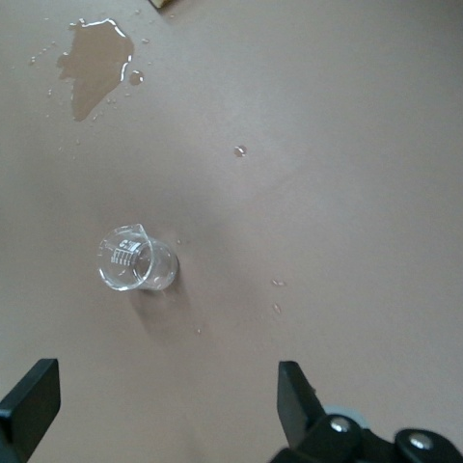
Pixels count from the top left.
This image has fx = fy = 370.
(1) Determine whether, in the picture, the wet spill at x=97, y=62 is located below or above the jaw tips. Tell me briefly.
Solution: In the picture, the wet spill at x=97, y=62 is above the jaw tips.
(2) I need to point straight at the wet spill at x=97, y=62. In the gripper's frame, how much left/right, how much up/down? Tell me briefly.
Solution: It's 9.7 centimetres left and 22.1 centimetres up.
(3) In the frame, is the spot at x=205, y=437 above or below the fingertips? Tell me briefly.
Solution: The spot at x=205, y=437 appears below the fingertips in the frame.
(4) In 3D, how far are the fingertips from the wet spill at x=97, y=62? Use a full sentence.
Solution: Measured at the fingertips, my distance to the wet spill at x=97, y=62 is 37.1 centimetres.
